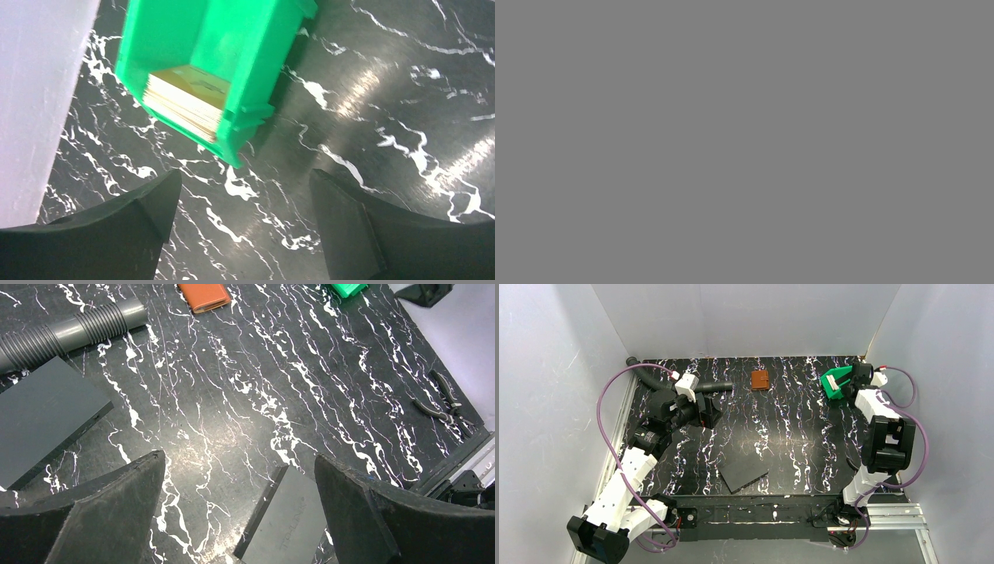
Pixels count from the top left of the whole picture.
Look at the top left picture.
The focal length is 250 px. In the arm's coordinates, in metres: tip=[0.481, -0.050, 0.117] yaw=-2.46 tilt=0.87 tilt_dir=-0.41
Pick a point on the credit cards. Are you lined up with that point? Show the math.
Credit cards: pixel (187, 96)
Spot straight below the gripper: (290, 148)
Error right in the image: about -0.072 m
Error up in the image: about 0.049 m
Image right, in the arm's axes = (cos(yaw), sin(yaw)) = (cos(-2.46), sin(-2.46)) = (-0.777, -0.630)
Image up, in the arm's axes = (-sin(yaw), cos(yaw)) = (0.630, -0.777)
Move = error right * image right + error up * image up = -0.072 * (-0.777, -0.630) + 0.049 * (0.630, -0.777) = (0.087, 0.007) m
New position = tip + move = (0.481, -0.050) + (0.087, 0.007) = (0.568, -0.043) m
Length of the move = sqrt(0.087^2 + 0.007^2) = 0.087 m
Lined up (within 0.02 m)? 0.087 >= 0.02, so no
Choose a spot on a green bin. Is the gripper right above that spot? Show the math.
Green bin: pixel (245, 52)
Spot straight below the gripper: (290, 148)
Error right in the image: about -0.004 m
Error up in the image: about 0.073 m
Image right, in the arm's axes = (cos(yaw), sin(yaw)) = (cos(-2.46), sin(-2.46)) = (-0.777, -0.630)
Image up, in the arm's axes = (-sin(yaw), cos(yaw)) = (0.630, -0.777)
Move = error right * image right + error up * image up = -0.004 * (-0.777, -0.630) + 0.073 * (0.630, -0.777) = (0.049, -0.054) m
New position = tip + move = (0.481, -0.050) + (0.049, -0.054) = (0.530, -0.104) m
Length of the move = sqrt(0.049^2 + (-0.054)^2) = 0.073 m
Lined up (within 0.02 m)? 0.073 >= 0.02, so no
